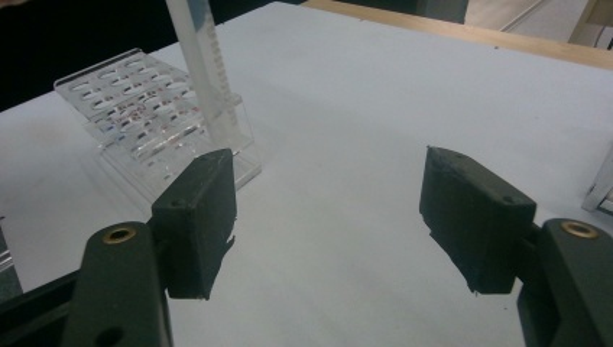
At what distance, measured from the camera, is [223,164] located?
3.69 inches

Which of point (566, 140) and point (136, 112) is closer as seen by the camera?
point (136, 112)

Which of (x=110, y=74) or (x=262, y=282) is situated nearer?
(x=262, y=282)

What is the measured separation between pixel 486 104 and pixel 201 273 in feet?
1.019

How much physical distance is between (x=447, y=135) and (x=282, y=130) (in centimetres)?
14.9

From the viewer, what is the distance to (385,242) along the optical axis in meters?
0.206

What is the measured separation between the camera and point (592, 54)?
38.2cm

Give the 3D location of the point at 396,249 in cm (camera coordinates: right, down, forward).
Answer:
(5.8, 4.9, 20.1)

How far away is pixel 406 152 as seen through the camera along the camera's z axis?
263mm

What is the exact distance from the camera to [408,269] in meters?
0.190

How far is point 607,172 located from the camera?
7.42 inches

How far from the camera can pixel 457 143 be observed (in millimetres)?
264

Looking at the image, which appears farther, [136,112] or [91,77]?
[91,77]

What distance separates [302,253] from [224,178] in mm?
125

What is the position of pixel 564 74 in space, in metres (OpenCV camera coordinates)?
(0.264, -0.101, 0.319)

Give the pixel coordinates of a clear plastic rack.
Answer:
[152, 120]

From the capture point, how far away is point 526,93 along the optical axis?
0.304 meters

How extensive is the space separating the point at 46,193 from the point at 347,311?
0.275 metres
